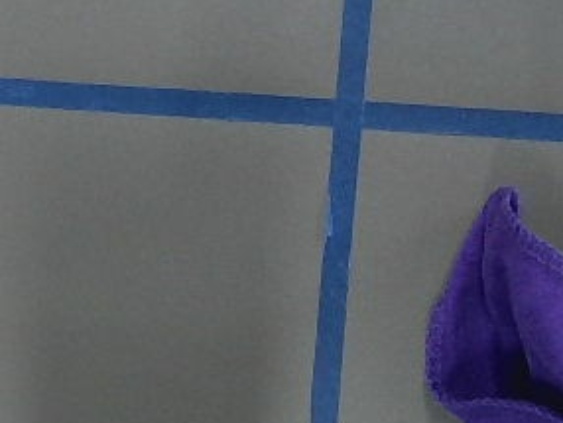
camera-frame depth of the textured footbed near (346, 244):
not in view
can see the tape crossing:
yep
